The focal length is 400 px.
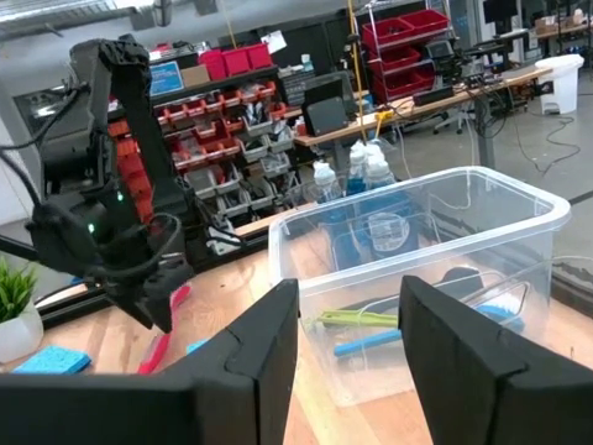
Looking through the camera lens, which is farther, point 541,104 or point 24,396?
point 541,104

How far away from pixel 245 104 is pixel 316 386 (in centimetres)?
208.4

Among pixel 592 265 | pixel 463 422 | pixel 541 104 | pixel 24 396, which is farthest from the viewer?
pixel 541 104

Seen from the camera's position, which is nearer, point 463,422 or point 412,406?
point 463,422

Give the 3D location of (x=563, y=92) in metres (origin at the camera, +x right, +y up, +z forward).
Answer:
(2.704, 1.317, 3.938)

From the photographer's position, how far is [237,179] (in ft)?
7.756

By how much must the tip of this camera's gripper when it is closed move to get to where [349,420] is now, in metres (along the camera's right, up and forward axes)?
(0.035, -0.161, 0.251)

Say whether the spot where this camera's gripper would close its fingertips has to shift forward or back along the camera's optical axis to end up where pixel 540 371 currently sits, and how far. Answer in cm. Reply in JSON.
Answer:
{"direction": "back", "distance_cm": 5.1}

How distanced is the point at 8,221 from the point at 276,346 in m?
6.024

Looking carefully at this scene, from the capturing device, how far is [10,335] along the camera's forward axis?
616 millimetres

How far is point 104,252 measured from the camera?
0.479 m

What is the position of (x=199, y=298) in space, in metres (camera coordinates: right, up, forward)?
(-0.161, -0.127, 0.670)

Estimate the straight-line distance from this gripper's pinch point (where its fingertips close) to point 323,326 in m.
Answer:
0.231

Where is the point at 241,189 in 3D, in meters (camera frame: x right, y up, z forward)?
(-0.325, 0.194, 2.393)

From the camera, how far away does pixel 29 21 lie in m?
4.542

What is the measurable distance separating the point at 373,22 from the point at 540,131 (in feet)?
7.342

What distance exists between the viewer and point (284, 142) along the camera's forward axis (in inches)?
93.24

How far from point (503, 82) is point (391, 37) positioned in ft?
8.269

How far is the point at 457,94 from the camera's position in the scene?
2607 mm

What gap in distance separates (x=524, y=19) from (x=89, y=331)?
5.687 meters

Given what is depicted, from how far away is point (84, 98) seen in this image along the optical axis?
1.649 feet

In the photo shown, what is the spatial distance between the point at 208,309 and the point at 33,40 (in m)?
5.509

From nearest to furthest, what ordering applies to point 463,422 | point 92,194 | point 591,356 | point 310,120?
point 463,422 < point 591,356 < point 92,194 < point 310,120

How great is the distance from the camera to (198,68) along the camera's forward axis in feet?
7.282

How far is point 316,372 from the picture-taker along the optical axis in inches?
16.87

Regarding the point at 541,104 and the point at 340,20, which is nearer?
the point at 541,104

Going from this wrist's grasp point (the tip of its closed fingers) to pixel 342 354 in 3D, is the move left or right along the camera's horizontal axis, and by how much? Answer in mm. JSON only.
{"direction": "right", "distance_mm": 27}
